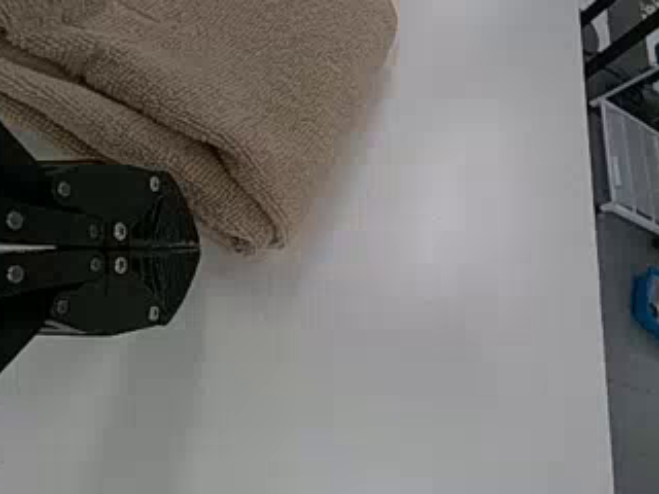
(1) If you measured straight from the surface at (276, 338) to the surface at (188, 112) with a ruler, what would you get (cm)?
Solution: Roughly 11.2 cm.
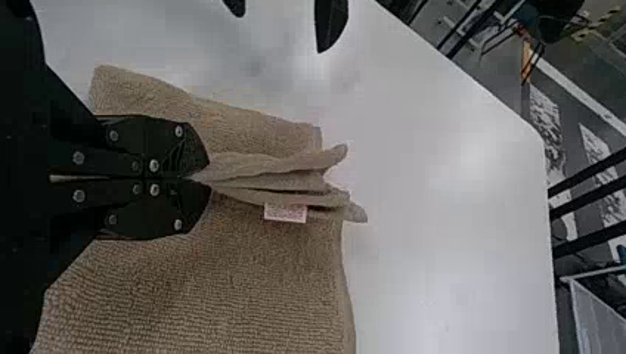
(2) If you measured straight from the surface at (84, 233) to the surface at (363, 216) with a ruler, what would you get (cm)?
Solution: Roughly 19.2 cm.
